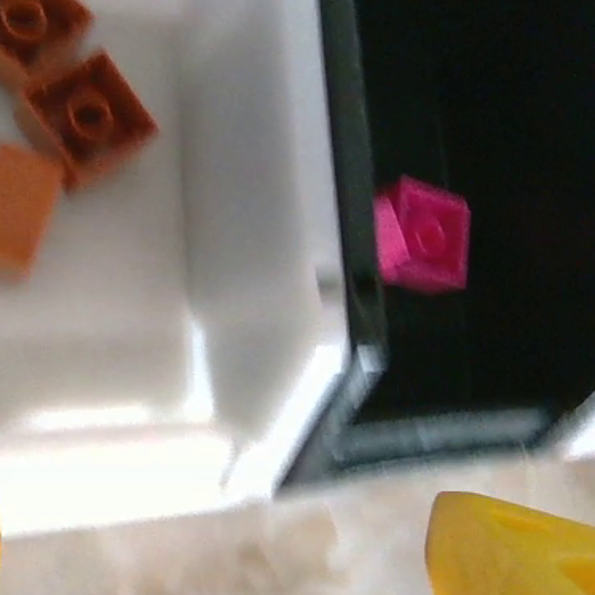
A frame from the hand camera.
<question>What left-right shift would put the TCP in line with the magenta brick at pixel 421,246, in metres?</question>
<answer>0.077 m right to line up with the magenta brick at pixel 421,246.</answer>
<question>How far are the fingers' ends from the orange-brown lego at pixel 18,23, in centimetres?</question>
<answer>Something like 16.3 cm.</answer>
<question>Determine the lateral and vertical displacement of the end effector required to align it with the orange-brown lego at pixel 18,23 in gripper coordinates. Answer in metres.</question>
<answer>The sideways and vertical offset from the gripper's axis to the orange-brown lego at pixel 18,23 is 0.060 m left and 0.062 m up.</answer>
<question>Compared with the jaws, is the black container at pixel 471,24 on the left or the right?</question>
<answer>I'd say right.</answer>
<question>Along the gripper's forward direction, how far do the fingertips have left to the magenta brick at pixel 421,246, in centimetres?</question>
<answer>It's 14.6 cm.</answer>
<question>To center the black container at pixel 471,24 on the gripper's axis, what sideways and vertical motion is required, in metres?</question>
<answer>The alignment correction needed for the black container at pixel 471,24 in the gripper frame is 0.100 m right and 0.059 m up.</answer>
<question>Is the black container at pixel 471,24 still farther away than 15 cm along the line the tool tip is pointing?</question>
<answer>Yes.</answer>
